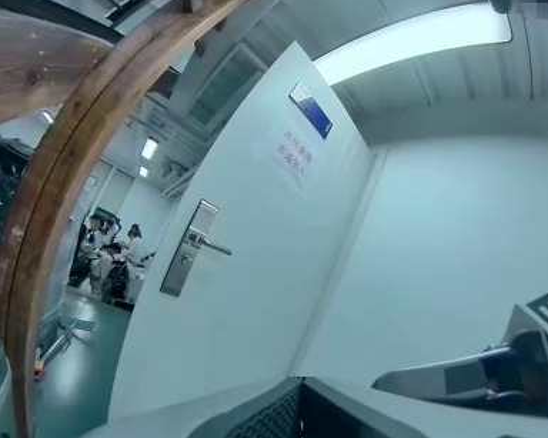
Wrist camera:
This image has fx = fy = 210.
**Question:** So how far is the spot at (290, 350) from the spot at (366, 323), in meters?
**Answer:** 0.451 meters.

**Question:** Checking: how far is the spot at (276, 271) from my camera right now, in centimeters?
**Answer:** 96.0 centimeters.

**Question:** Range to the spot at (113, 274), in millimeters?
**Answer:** 2530 millimeters.

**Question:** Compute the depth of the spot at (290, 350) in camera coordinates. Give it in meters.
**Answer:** 1.043 meters.

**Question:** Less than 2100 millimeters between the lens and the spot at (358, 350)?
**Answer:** Yes.

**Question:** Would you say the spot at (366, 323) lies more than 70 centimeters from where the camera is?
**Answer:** Yes.

